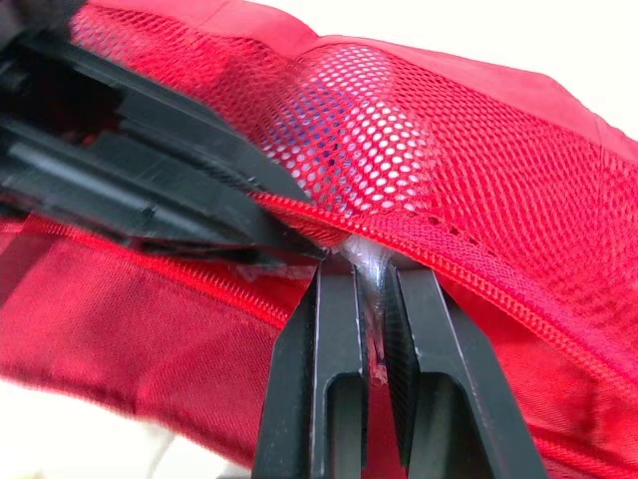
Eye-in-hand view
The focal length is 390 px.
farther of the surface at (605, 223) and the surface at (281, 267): the surface at (605, 223)
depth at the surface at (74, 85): 3.2 inches
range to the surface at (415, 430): 2.5 inches
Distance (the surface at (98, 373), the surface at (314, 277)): 2.4 inches
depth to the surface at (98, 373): 3.8 inches
